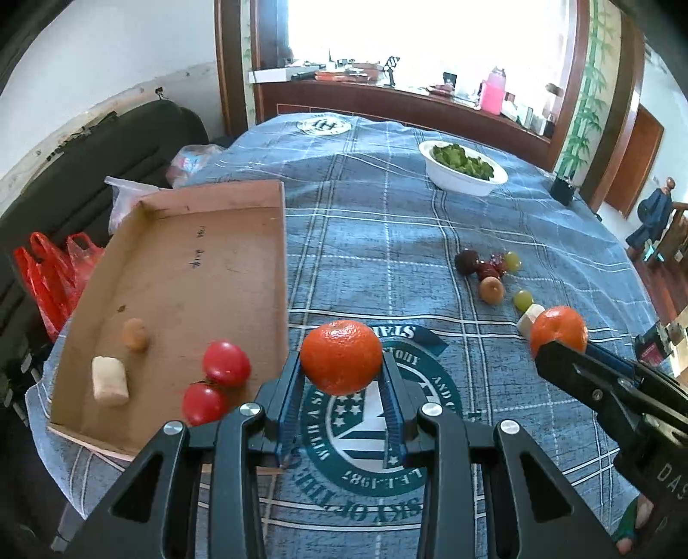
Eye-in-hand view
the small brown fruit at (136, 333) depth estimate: 16.6 centimetres.
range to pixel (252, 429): 7.1 centimetres.
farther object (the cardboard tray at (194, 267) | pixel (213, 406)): The cardboard tray at (194, 267).
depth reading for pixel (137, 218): 26.0 centimetres.
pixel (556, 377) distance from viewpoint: 8.4 centimetres.
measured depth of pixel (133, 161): 72.9 centimetres.
